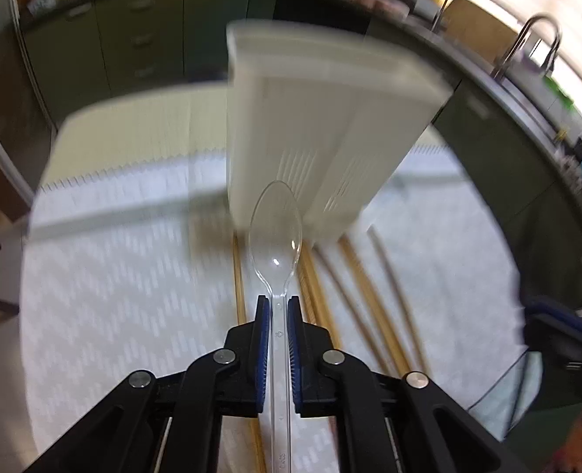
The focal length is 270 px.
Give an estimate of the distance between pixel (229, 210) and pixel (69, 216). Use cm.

17.8

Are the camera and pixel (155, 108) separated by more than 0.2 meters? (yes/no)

Yes.

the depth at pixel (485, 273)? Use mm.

297

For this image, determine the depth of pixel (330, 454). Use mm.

168

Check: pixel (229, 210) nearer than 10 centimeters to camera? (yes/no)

No.

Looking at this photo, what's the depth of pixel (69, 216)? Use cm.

21.2

